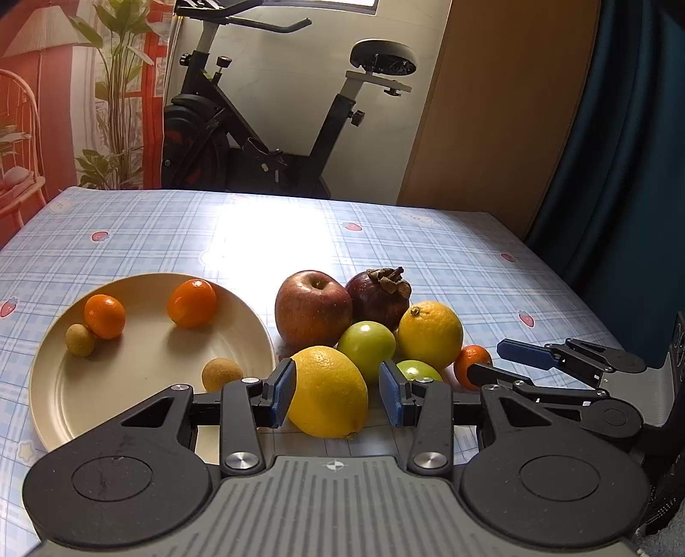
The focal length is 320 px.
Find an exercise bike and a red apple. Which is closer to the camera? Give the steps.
Exercise bike: at (198, 157), depth ≈ 106.4 cm
Red apple: at (312, 314), depth ≈ 23.3 cm
Comparison: 23.3 < 106.4
Closer: red apple
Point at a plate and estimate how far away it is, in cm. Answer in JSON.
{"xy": [75, 393], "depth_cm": 17.0}
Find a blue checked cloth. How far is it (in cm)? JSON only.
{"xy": [89, 238], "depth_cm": 32.2}
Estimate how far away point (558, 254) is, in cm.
58.4
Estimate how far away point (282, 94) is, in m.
1.149
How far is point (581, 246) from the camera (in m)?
0.517
